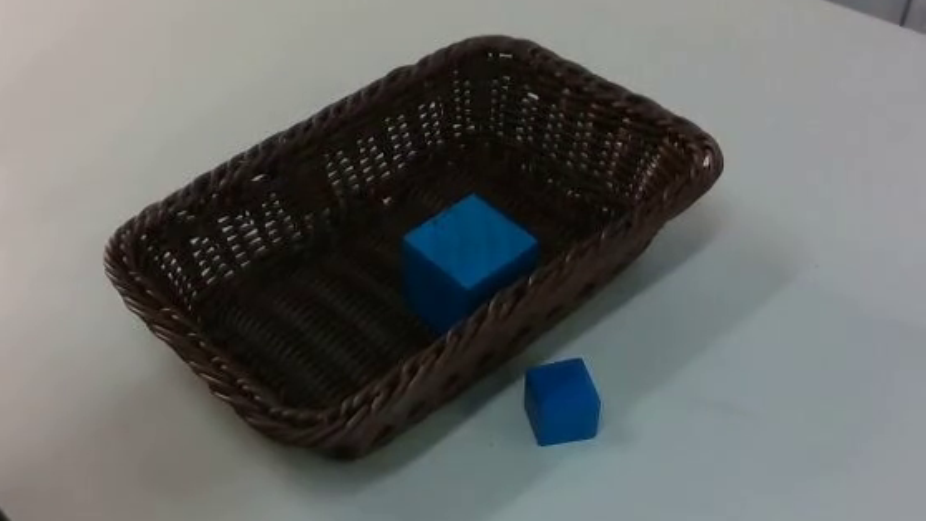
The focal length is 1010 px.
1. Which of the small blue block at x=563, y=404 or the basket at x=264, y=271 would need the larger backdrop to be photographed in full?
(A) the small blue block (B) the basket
B
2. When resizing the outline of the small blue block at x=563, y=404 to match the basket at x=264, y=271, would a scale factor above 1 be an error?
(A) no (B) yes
A
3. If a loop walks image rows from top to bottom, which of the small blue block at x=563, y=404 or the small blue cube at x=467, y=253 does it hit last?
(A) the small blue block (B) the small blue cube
A
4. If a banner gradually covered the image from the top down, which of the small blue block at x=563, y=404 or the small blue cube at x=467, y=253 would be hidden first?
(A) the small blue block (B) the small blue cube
B
